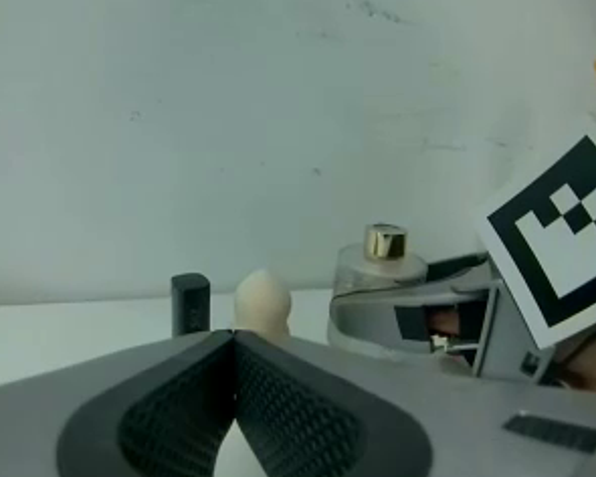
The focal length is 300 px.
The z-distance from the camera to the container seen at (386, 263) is 21.8 cm.
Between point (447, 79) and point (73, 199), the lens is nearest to point (73, 199).
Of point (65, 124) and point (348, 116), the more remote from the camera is point (348, 116).
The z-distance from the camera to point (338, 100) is 29.9 cm.
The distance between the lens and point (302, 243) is 33.2 cm.
